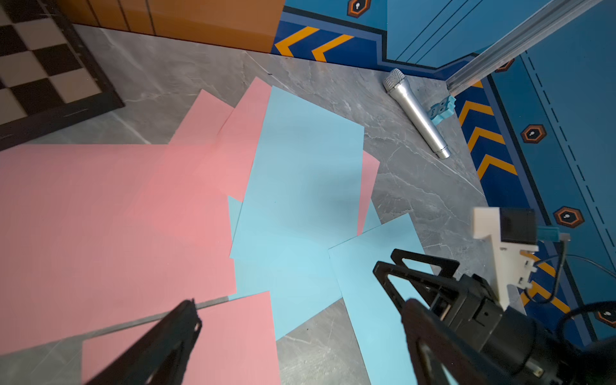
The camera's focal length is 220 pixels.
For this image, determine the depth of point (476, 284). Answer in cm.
21.7
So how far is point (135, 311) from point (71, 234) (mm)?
112
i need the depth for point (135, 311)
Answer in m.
0.255
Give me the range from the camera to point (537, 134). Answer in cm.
53.1
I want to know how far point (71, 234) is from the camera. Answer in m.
0.250
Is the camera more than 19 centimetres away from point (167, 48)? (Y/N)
Y
